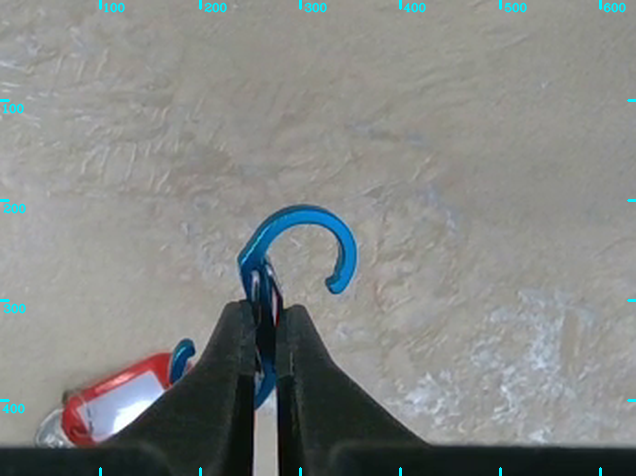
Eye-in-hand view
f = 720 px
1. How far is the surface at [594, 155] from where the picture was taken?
24.0 centimetres
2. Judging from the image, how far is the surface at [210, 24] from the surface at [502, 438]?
17.0 centimetres
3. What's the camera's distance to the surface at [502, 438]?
25.2 centimetres
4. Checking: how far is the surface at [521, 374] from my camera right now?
24.9 centimetres
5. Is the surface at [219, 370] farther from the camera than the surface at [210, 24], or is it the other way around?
The surface at [210, 24]
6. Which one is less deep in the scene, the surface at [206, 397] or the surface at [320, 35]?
The surface at [206, 397]
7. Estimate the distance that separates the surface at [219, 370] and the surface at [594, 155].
17.7 centimetres
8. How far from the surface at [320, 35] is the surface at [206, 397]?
16.2 centimetres
